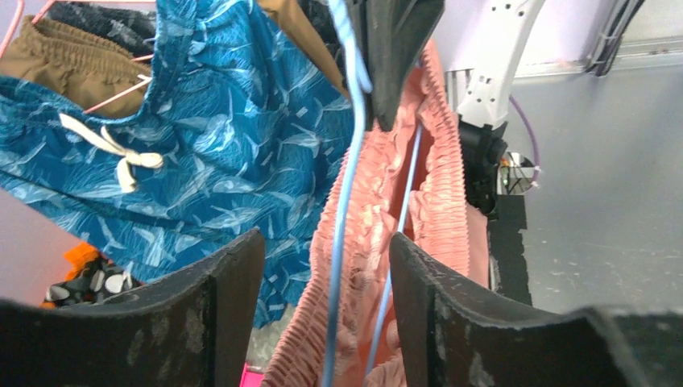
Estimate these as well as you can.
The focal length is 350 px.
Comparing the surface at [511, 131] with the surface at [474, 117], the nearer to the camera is the surface at [474, 117].
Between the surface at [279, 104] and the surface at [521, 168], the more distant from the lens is the surface at [521, 168].
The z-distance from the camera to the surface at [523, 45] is 44.1 cm.
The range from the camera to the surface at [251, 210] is 58.2 cm.
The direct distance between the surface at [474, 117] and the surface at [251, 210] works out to 38.0 cm.
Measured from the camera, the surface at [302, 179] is 56.9 cm away.
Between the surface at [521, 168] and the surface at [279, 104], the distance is 44.2 cm.
